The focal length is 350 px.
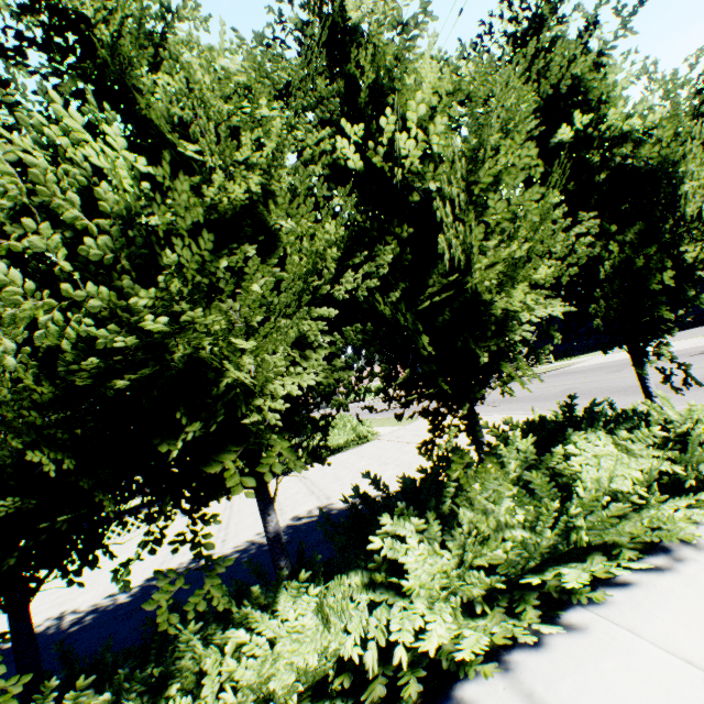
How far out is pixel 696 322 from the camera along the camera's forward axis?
23.1m

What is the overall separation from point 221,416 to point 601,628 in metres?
3.44

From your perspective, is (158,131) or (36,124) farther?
(158,131)

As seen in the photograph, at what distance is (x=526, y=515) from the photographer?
3.41 meters

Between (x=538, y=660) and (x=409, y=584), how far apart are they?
1079 mm

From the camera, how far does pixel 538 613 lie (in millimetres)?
2877

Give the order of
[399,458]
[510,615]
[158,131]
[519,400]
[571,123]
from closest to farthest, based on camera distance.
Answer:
1. [510,615]
2. [158,131]
3. [571,123]
4. [399,458]
5. [519,400]

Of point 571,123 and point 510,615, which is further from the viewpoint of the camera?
point 571,123

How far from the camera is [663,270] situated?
433 centimetres

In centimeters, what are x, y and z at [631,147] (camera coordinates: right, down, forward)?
(411, -300, 517)

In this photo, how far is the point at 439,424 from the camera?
336cm

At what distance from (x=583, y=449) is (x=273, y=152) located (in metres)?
4.72

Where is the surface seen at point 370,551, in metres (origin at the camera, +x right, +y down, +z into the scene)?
(0.18, 2.01, 3.54)

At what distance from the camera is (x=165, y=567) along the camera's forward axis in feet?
26.1

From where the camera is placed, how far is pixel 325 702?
9.21 feet

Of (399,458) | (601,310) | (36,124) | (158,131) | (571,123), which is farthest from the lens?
(399,458)

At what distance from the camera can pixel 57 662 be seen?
5207 mm

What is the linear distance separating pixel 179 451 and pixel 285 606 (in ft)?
6.28

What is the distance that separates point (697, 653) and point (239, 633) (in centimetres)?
331

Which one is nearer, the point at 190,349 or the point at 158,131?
the point at 190,349

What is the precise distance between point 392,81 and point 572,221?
3083 millimetres

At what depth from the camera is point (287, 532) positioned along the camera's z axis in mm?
7699

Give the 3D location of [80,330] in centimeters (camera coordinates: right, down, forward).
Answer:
(-147, -12, 190)
